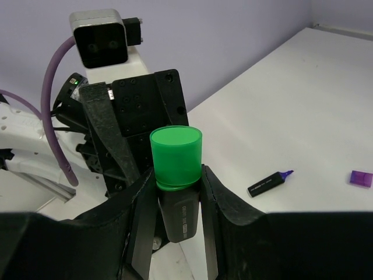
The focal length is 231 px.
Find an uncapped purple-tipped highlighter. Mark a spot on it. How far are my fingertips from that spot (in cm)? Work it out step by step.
Where the fingertips would meet: pixel (179, 171), depth ≈ 14.9 cm
Uncapped purple-tipped highlighter: pixel (270, 183), depth ≈ 46.9 cm
Ahead = object depth - fingertip depth = 46.9 - 14.9 = 32.0 cm
Right of the fingertips ≈ 17.3 cm
Down from the fingertips ≈ 6.6 cm
Straight-line distance = √(ahead² + right² + down²) = √(32.0² + 17.3² + 6.6²) = 37.0 cm
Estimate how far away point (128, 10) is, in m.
0.562
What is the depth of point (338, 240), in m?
0.031
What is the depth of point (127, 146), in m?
0.169
